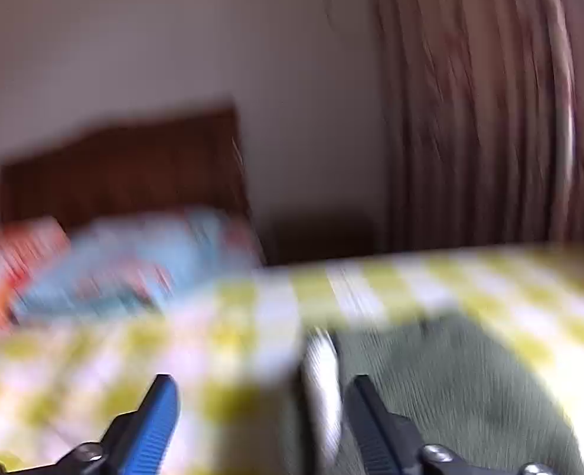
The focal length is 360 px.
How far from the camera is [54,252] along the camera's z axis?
3.687 feet

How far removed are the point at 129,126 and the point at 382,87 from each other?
1296 millimetres

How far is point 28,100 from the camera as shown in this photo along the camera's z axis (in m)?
1.62

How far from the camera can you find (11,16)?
1452 millimetres

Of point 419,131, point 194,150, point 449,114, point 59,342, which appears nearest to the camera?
point 59,342

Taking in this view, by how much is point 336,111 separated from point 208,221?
2.893ft

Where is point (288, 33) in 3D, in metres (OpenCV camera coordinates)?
(0.002, -1.066, 1.697)

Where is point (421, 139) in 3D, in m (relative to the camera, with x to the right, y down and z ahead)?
(0.536, -0.415, 1.414)

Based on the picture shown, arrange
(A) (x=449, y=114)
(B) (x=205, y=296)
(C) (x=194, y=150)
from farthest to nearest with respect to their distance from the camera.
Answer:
(C) (x=194, y=150)
(A) (x=449, y=114)
(B) (x=205, y=296)

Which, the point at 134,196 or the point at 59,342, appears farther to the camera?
the point at 134,196

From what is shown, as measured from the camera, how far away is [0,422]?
10.24 inches

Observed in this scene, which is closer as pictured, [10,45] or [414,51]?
[414,51]

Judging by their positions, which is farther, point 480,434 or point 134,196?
point 134,196

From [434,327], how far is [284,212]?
163.6 centimetres

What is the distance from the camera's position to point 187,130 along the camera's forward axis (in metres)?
1.71

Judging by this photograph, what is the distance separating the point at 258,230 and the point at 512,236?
124.1 centimetres

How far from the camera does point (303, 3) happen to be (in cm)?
165.3

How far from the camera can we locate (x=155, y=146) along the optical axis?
5.602 ft

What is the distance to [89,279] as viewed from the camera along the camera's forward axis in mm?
849

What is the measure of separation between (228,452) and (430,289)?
382 mm

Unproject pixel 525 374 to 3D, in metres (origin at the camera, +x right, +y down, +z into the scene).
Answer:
(0.185, 0.098, 0.227)

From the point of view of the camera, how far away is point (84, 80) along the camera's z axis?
5.396 ft

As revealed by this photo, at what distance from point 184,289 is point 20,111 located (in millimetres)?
1712
